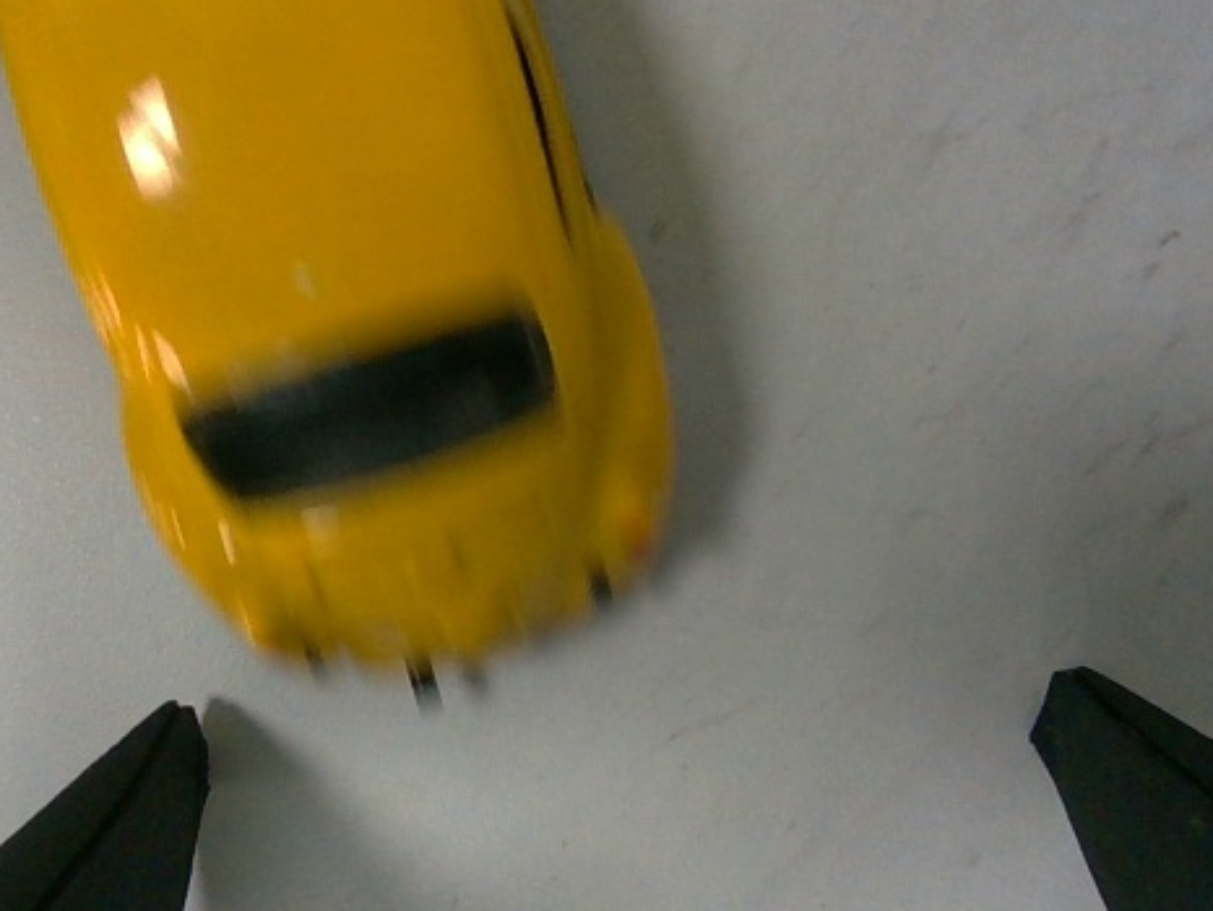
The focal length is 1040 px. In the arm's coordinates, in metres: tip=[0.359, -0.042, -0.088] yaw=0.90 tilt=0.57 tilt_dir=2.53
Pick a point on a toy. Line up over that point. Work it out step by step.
Toy: pixel (365, 292)
Where the gripper would land: (575, 716)
Offset right in the image ≈ -0.017 m
Offset up in the image ≈ 0.035 m
Image right, in the arm's axes = (cos(yaw), sin(yaw)) = (cos(0.90), sin(0.90)) = (0.622, 0.783)
Image up, in the arm's axes = (-sin(yaw), cos(yaw)) = (-0.783, 0.622)
Move = offset right × image right + offset up × image up = -0.017 × (0.622, 0.783) + 0.035 × (-0.783, 0.622) = (-0.038, 0.008) m
New position = tip + move = (0.359, -0.042) + (-0.038, 0.008) = (0.321, -0.034) m
Length of the move = √((-0.038)² + 0.008²) = 0.039 m
Lined up before moving (within 0.02 m)? 0.039 ≥ 0.02, so no
